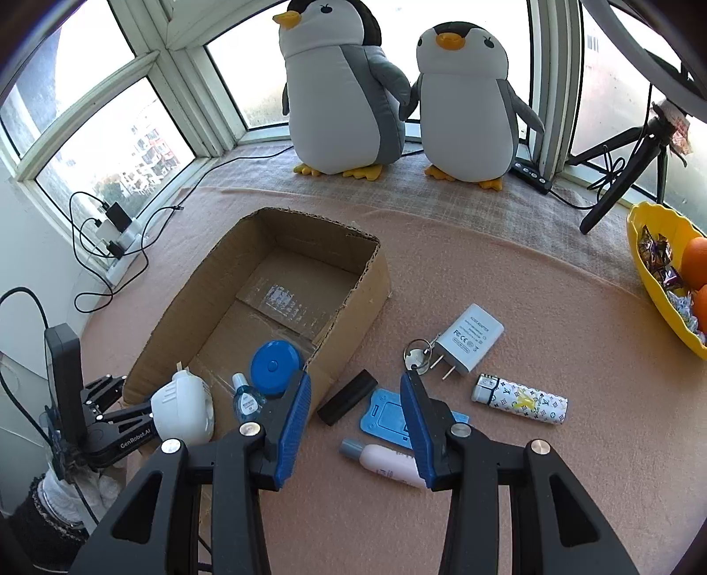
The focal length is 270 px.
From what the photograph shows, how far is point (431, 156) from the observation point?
303mm

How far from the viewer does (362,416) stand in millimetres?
204

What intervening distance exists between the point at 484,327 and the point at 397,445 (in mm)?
111

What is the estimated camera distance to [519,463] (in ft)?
0.20

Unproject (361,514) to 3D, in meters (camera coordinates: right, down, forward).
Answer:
(0.005, 0.156, 0.164)

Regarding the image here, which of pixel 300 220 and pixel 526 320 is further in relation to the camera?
pixel 300 220

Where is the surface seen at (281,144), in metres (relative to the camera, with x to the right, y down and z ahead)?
(-0.158, -0.350, 0.497)

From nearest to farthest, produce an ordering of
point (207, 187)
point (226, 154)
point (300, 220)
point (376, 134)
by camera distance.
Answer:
point (300, 220)
point (376, 134)
point (207, 187)
point (226, 154)

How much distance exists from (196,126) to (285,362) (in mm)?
657

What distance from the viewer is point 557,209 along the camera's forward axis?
0.850ft

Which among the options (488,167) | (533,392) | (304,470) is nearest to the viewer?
(533,392)

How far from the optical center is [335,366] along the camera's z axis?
0.668ft

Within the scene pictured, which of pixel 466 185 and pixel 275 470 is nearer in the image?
pixel 275 470

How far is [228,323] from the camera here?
0.28 meters

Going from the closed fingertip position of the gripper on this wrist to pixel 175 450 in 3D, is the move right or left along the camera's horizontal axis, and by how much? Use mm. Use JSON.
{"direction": "left", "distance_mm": 55}

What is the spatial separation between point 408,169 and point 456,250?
167 mm

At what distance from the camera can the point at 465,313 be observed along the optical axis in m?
0.20

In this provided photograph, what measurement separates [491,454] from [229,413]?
23.0 cm

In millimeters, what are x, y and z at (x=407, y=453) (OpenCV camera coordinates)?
(39, 108, 181)

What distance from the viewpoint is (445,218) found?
0.941 feet

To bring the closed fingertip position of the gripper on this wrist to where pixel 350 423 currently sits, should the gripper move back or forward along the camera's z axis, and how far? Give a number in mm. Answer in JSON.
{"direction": "forward", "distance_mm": 74}

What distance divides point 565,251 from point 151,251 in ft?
2.21

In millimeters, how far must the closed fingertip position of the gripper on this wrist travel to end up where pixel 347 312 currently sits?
62

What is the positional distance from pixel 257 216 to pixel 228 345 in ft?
0.47

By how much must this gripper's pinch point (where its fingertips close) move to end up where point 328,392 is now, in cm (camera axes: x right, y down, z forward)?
(-2.3, 3.3, 8.8)

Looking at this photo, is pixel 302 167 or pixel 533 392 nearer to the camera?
pixel 533 392

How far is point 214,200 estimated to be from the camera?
1.454 feet
